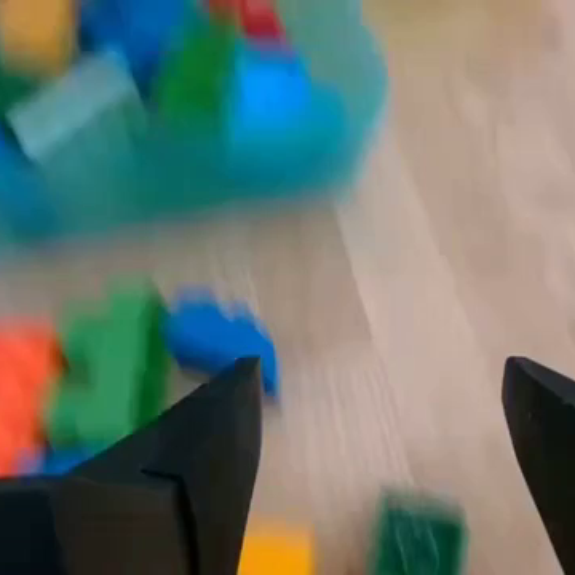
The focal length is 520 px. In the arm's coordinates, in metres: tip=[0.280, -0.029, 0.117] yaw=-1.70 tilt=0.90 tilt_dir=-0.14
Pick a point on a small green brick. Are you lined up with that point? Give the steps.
Small green brick: pixel (420, 532)
Where the gripper would land if it went straight down: (362, 485)
Error right in the image: about 0.019 m
Error up in the image: about -0.020 m
Image right, in the arm's axes = (cos(yaw), sin(yaw)) = (cos(-1.70), sin(-1.70)) = (-0.129, -0.992)
Image up, in the arm's axes = (-sin(yaw), cos(yaw)) = (0.992, -0.129)
Move = error right * image right + error up * image up = 0.019 * (-0.129, -0.992) + (-0.020) * (0.992, -0.129) = (-0.022, -0.016) m
Goal = tip + move = (0.280, -0.029) + (-0.022, -0.016) = (0.258, -0.045) m
Distance to move = sqrt((-0.022)^2 + (-0.016)^2) = 0.027 m
Lined up (within 0.02 m)? 0.027 >= 0.02, so no
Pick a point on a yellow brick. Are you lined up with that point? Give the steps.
Yellow brick: pixel (278, 545)
Where the gripper would land if it went straight down: (362, 485)
Error right in the image: about -0.029 m
Error up in the image: about -0.025 m
Image right, in the arm's axes = (cos(yaw), sin(yaw)) = (cos(-1.70), sin(-1.70)) = (-0.129, -0.992)
Image up, in the arm's axes = (-sin(yaw), cos(yaw)) = (0.992, -0.129)
Move = error right * image right + error up * image up = -0.029 * (-0.129, -0.992) + (-0.025) * (0.992, -0.129) = (-0.021, 0.032) m
Goal = tip + move = (0.280, -0.029) + (-0.021, 0.032) = (0.259, 0.003) m
Distance to move = sqrt((-0.021)^2 + 0.032^2) = 0.038 m
Lined up (within 0.02 m)? 0.038 >= 0.02, so no
